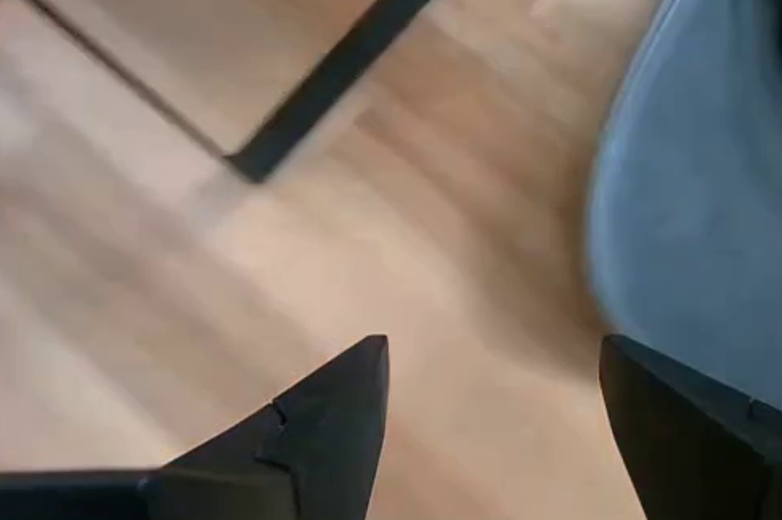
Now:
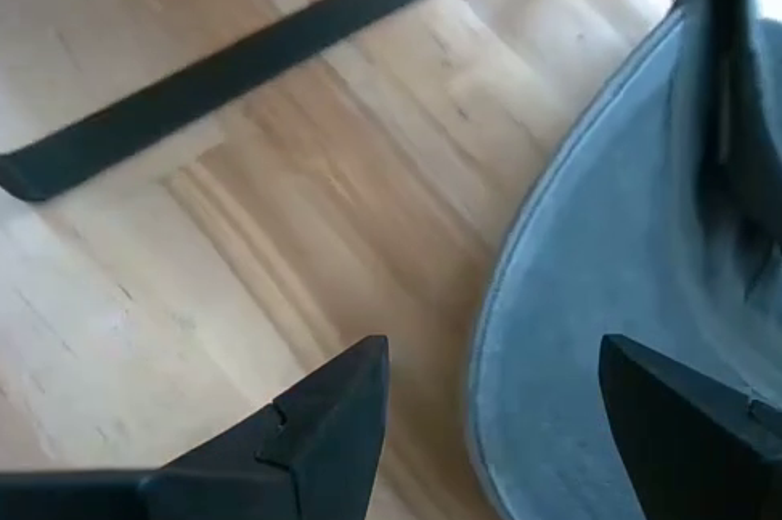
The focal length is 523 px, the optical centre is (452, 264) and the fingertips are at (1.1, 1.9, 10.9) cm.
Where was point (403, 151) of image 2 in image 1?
[505, 81]
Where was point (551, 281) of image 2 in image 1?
[645, 172]
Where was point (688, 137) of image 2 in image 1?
[762, 4]
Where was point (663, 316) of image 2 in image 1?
[756, 186]
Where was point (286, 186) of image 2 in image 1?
[421, 130]
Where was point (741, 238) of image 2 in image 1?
out of view
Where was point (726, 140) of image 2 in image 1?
out of view
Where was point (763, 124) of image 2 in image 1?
out of view
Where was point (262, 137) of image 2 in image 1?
[394, 95]
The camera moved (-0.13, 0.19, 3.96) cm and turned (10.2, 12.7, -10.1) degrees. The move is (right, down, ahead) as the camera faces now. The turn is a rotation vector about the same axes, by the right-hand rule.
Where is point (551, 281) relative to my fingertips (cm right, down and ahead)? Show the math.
Same point in image 1: (645, 172)
Lens distortion: small
Without the rotation = (645, 172) rotated by (-10.2, -12.7, 10.1) degrees = (525, 291)
Shift in x = 525 − 551 = -26 px
Pixels from centre = 525 − 452 = 73 px
Depth = (focal length × move right − pixels from centre × move ahead) / shift = (523 × (-0.13) − 73 × 3.96) / (-26) = (-67.99 − 289.08) / (-26) = -357.07 / (-26) = 13.7 cm
Right of the camera = (x − centre x) × depth / focal length = (551 − 452) × 13.7 / 523 = 2.6 cm
Down from the camera = (y − centre y) × depth / focal length = (281 − 264) × 13.7 / 523 = 0.4 cm
From the fingertips = (right, down, depth) − fingertips = (2.6, 0.4, 13.7) − (1.1, 1.9, 10.9) = (1.5, -1.5, 2.8) cm
Would the fingertips close on that exact spot? no
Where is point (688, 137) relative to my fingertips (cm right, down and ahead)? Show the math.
Same point in image 1: (762, 4)
Lens distortion: small
Without the rotation = (762, 4) rotated by (-10.2, -12.7, 10.1) degrees = (635, 170)
Shift in x = 635 − 688 = -53 px
Pixels from centre = 635 − 452 = 183 px
Depth = (focal length × move right − pixels from centre × move ahead) / shift = (523 × (-0.13) − 183 × 3.96) / (-53) = (-67.99 − 724.68) / (-53) = -792.67 / (-53) = 15.0 cm
Right of the camera = (x − centre x) × depth / focal length = (688 − 452) × 15.0 / 523 = 6.8 cm
Down from the camera = (y − centre y) × depth / focal length = (137 − 264) × 15.0 / 523 = -3.6 cm
From the fingertips = (right, down, depth) − fingertips = (6.8, -3.6, 15.0) − (1.1, 1.9, 10.9) = (5.7, -5.5, 4.1) cm
Would the fingertips close on that exact spot? no
